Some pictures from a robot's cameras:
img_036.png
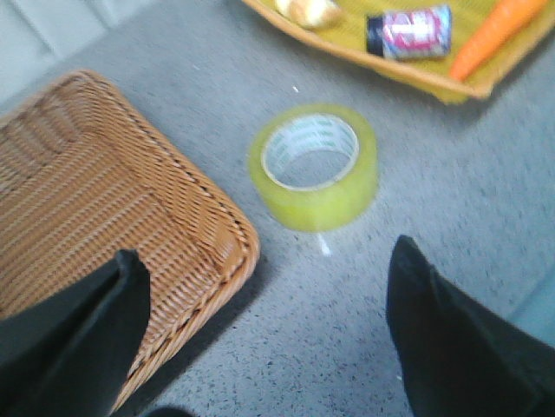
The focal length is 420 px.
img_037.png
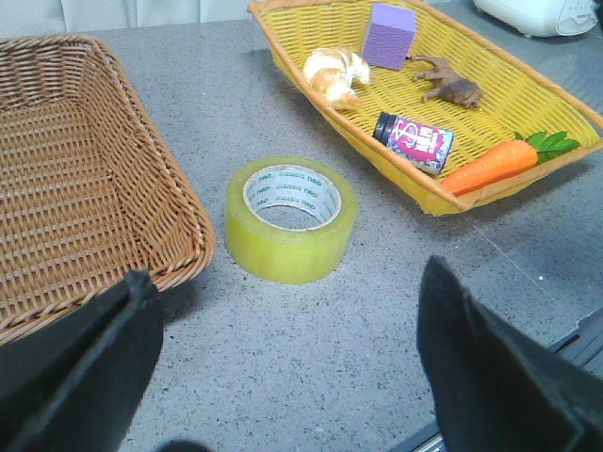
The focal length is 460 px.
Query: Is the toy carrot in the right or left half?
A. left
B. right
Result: B. right
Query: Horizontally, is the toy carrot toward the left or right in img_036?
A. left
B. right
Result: B. right
